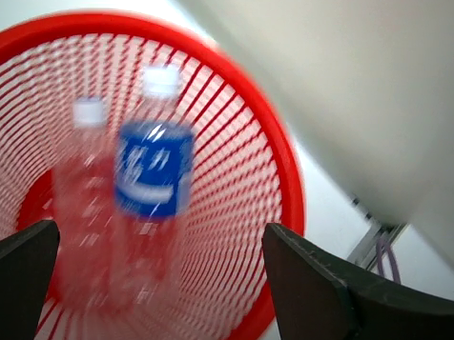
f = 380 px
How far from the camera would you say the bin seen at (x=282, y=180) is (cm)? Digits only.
28.7
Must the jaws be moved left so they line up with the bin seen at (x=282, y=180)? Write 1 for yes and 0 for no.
0
